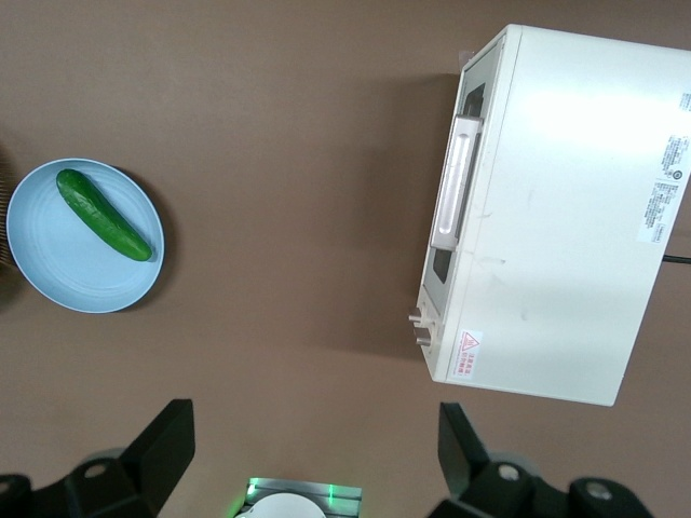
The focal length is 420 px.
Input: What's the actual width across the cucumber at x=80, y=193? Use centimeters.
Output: 4.2 cm
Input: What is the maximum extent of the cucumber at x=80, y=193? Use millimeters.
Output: 161 mm
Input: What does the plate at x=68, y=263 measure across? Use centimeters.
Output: 22.6 cm
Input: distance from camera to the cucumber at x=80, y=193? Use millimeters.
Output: 567 mm
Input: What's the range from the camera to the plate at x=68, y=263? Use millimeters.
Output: 623 mm
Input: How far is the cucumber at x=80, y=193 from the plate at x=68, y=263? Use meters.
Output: 0.125 m
